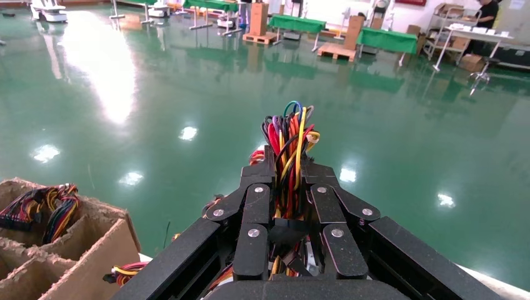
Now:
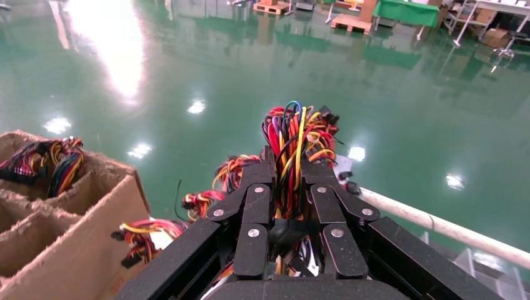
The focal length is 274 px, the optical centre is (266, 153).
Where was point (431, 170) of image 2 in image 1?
[419, 191]
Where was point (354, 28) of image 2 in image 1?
[339, 56]
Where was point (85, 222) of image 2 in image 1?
[79, 267]
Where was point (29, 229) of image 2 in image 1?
[24, 275]
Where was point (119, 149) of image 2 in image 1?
[110, 180]
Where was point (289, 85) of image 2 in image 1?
[278, 112]
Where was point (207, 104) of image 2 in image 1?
[199, 133]
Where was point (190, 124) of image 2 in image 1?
[181, 155]
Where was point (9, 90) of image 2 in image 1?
[0, 124]
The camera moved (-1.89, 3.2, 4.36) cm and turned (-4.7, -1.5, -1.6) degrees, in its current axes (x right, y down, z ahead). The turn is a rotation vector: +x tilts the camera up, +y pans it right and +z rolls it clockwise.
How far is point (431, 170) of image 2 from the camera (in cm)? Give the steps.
Same point in image 1: (419, 191)
Lens distortion: small
Without the rotation = (419, 191) rotated by (4.7, 1.5, 1.6) degrees = (426, 173)
Parallax in x = 426 - 431 = -5 px, too small to triangulate
Depth ≈ 216.1 cm
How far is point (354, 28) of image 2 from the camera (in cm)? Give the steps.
Same point in image 1: (339, 56)
Lens distortion: small
Without the rotation = (339, 56) rotated by (4.7, 1.5, 1.6) degrees = (352, 31)
Parallax in y = 31 - 28 = 3 px, too small to triangulate
Depth ≈ 525.4 cm
